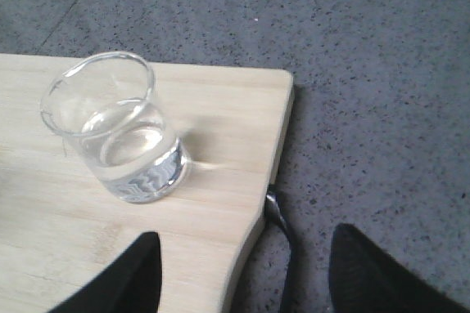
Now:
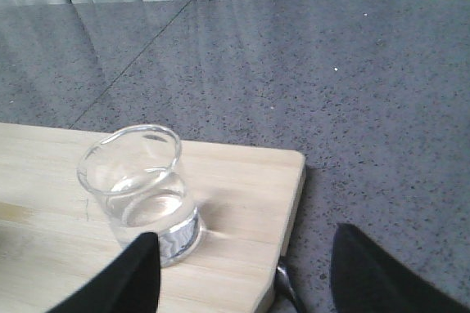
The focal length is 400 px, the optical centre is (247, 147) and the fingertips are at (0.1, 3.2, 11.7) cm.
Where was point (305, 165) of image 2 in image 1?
[293, 85]
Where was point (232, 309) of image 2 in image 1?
[221, 241]
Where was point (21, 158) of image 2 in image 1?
out of view
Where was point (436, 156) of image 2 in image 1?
[432, 67]
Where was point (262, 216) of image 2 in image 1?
[249, 144]
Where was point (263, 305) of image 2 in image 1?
[253, 234]
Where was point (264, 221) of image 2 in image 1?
[251, 149]
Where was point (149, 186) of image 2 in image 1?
[123, 122]
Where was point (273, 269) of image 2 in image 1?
[262, 199]
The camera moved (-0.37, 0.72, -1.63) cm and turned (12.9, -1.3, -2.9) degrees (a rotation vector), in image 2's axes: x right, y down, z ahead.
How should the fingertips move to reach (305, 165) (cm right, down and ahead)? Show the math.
Same point in image 1: (293, 85)
Lens distortion: small
Without the rotation = (293, 85) rotated by (-12.9, 1.3, 2.9) degrees = (303, 178)
Shift in y = 178 - 165 = 13 px
Pixels from centre = 178 - 147 = 31 px
Depth = (focal length × move down - pixels from centre × move ahead) / shift = (400 × 0.72 - 31 × (-1.63)) / 13 = (288 - (-50.53)) / 13 = 338.53 / 13 = 26.0 cm
Right of the camera = (x - centre x) × depth / focal length = (305 - 247) × 26.0 / 400 = 3.8 cm
Down from the camera = (y - centre y) × depth / focal length = (165 - 147) × 26.0 / 400 = 1.2 cm
From the fingertips = (right, down, depth) - fingertips = (3.8, 1.2, 26.0) - (0.1, 3.2, 11.7) = (3.7, -2.0, 14.3) cm
Between the fingers? no
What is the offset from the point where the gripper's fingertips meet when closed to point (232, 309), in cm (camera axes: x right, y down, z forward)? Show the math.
Same point in image 1: (221, 241)
Lens distortion: small
Without the rotation = (221, 241) rotated by (-12.9, 1.3, 2.9) degrees = (221, 342)
Shift in y = 342 - 309 = 33 px
Pixels from centre = 342 - 147 = 195 px
Depth = (focal length × move down - pixels from centre × move ahead) / shift = (400 × 0.72 - 195 × (-1.63)) / 33 = (288 - (-317.85)) / 33 = 605.85 / 33 = 18.4 cm
Right of the camera = (x - centre x) × depth / focal length = (232 - 247) × 18.4 / 400 = -0.7 cm
Down from the camera = (y - centre y) × depth / focal length = (309 - 147) × 18.4 / 400 = 7.5 cm
From the fingertips = (right, down, depth) - fingertips = (-0.7, 7.5, 18.4) - (0.1, 3.2, 11.7) = (-0.8, 4.3, 6.7) cm
Between the fingers? no
